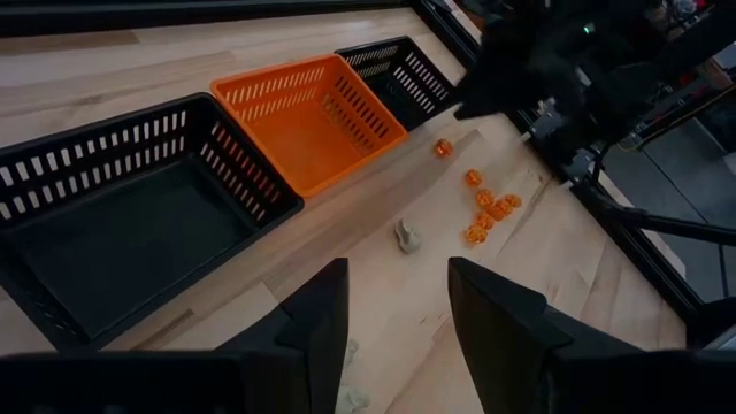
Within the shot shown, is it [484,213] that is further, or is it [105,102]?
[484,213]

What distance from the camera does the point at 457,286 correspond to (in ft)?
0.318

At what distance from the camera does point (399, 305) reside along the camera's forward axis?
33.7 cm

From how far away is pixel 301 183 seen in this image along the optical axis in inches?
13.51

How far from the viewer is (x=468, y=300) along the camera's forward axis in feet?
0.292

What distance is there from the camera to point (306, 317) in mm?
68

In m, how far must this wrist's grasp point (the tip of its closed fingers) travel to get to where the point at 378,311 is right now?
0.224

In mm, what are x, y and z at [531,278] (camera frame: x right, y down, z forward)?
(199, 85, 460)

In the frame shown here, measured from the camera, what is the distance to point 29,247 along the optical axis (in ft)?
0.711

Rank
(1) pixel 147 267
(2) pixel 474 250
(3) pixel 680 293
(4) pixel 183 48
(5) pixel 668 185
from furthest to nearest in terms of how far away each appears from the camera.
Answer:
1. (5) pixel 668 185
2. (3) pixel 680 293
3. (2) pixel 474 250
4. (4) pixel 183 48
5. (1) pixel 147 267

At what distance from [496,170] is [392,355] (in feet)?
1.106

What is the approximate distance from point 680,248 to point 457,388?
9.828 ft

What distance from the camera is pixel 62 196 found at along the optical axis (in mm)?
230

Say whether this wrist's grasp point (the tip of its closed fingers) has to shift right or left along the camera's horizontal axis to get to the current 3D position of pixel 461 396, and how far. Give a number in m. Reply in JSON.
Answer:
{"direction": "right", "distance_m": 0.069}

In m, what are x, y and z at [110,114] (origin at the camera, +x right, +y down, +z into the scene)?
(-0.200, -0.074, 0.284)

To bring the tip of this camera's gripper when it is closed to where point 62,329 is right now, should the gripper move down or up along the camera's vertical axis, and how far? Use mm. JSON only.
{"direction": "down", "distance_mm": 37}

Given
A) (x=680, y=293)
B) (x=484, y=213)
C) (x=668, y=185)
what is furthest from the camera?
(x=668, y=185)

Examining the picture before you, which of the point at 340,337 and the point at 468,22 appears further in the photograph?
the point at 468,22

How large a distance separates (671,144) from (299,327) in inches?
186.99

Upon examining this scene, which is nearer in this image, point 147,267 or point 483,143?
point 147,267

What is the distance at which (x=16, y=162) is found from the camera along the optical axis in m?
0.196

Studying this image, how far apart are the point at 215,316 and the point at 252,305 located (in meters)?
0.026

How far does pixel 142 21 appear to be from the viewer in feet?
1.095

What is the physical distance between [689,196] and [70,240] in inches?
172.44

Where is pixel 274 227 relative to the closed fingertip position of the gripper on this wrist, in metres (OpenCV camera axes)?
(-0.074, -0.008, 0.138)

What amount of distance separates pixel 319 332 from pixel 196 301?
0.218 meters

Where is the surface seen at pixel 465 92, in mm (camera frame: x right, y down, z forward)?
(103, -129, 408)
